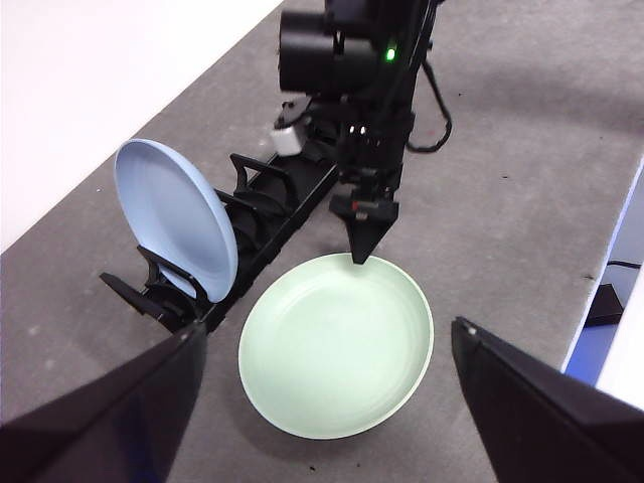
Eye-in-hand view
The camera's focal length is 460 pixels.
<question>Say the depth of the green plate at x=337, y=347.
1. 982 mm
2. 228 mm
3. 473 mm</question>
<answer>3</answer>
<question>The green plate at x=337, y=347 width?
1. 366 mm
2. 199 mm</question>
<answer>2</answer>
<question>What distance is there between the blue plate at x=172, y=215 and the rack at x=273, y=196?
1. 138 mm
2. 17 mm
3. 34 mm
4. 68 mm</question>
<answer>1</answer>
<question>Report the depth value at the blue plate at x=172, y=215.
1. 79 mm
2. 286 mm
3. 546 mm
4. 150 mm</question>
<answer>3</answer>
